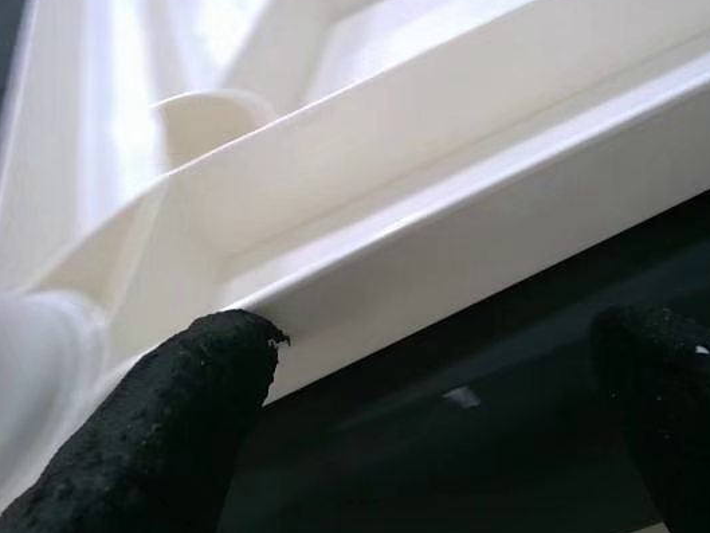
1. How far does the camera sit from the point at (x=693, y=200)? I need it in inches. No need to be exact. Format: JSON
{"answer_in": 5}
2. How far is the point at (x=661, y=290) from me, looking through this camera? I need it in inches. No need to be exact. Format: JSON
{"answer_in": 5}
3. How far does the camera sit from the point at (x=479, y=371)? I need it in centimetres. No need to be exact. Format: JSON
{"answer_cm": 12}
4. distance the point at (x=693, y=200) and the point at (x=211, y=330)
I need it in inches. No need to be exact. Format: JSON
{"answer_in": 4}
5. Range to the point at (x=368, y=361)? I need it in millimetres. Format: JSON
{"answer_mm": 135}
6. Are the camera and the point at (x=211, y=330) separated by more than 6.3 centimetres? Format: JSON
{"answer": true}
